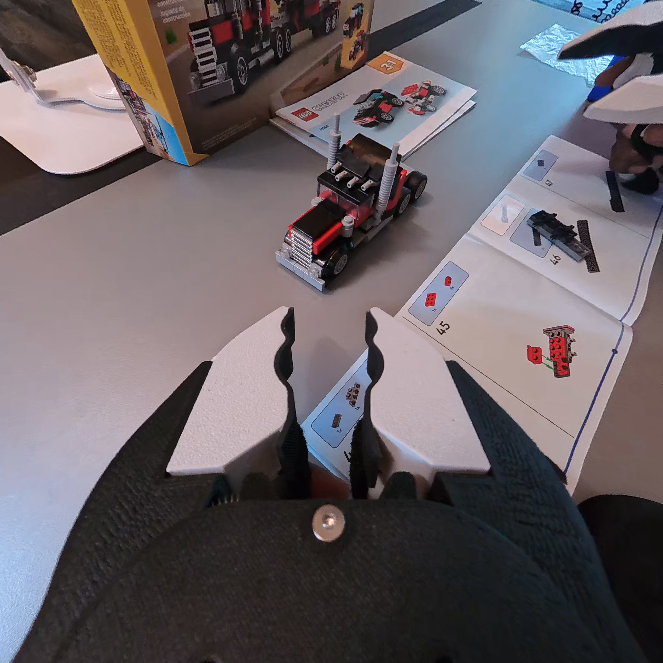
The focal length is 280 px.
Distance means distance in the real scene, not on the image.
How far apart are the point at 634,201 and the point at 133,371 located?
0.419 meters

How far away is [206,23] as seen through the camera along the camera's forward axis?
7.21 inches

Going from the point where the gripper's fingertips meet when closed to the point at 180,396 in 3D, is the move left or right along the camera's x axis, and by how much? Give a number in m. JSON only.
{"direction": "left", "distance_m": 0.043}

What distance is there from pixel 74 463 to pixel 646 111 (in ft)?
1.182

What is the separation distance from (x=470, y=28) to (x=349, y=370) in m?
0.568

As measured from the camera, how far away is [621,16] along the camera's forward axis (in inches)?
6.93

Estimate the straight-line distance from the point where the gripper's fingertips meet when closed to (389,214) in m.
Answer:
0.097

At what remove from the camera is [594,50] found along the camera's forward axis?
183mm

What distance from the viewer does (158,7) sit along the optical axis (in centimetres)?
16.1

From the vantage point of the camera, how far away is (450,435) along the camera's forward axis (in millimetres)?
69

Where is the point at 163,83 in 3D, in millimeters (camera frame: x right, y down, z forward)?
(-111, -164, 184)

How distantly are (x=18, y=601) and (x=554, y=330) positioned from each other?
0.300 meters

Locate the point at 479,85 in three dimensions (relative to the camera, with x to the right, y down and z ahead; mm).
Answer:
(177, -295, 333)

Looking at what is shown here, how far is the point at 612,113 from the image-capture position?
0.546ft

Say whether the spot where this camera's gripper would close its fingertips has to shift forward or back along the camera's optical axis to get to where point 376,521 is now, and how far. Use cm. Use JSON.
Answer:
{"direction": "back", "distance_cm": 9.4}

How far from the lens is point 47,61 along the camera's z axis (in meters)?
1.599

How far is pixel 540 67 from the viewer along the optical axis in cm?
36.8

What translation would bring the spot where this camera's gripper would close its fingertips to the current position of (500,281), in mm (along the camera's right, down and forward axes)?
(122, -26, 55)

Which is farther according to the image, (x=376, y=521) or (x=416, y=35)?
(x=416, y=35)

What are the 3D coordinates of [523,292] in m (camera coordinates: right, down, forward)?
(0.135, -0.027, 0.196)

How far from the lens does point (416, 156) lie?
26.2cm

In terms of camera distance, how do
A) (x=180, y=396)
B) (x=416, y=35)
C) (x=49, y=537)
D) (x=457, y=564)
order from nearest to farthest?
(x=457, y=564), (x=180, y=396), (x=49, y=537), (x=416, y=35)

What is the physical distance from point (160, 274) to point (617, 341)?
30.5 centimetres

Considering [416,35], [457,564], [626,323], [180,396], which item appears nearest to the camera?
[457,564]

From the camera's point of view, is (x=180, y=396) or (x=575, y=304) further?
(x=575, y=304)

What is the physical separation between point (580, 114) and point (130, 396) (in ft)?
1.681

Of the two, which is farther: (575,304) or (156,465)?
(575,304)
